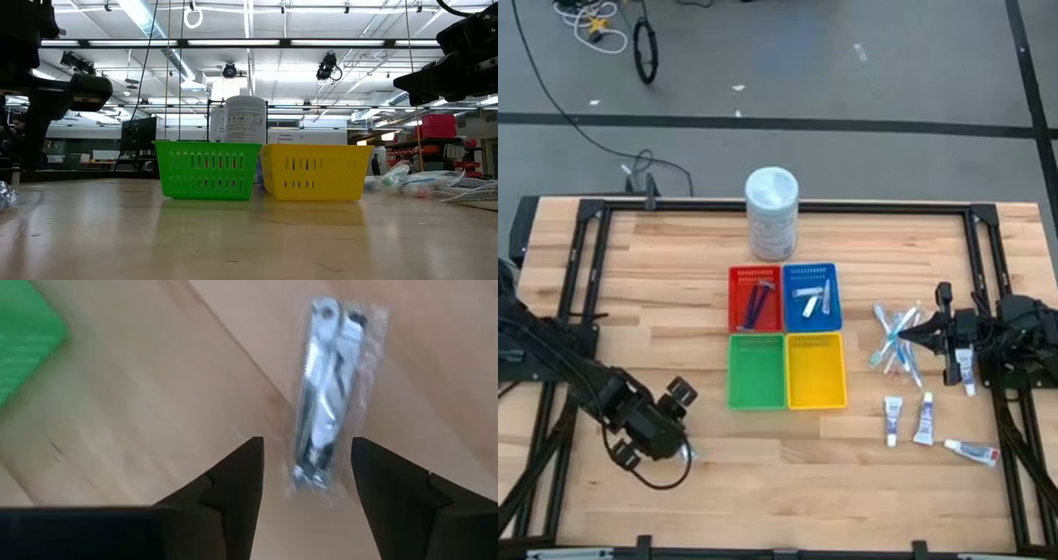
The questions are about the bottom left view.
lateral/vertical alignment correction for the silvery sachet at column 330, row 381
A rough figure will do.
right by 0 inches; up by 1 inch
